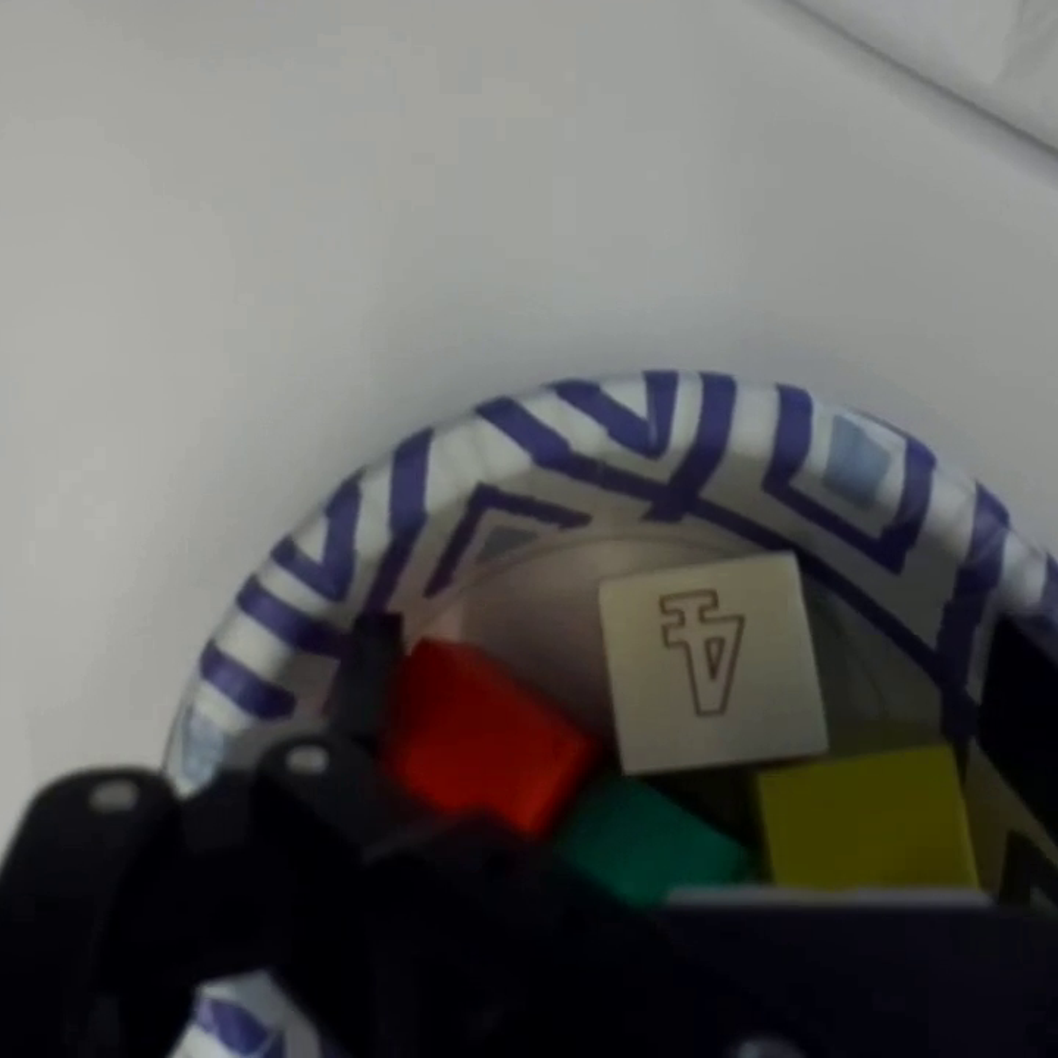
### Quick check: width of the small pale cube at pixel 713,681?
About 1.3 in across.

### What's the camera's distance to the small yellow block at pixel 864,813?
Its depth is about 6.9 in.

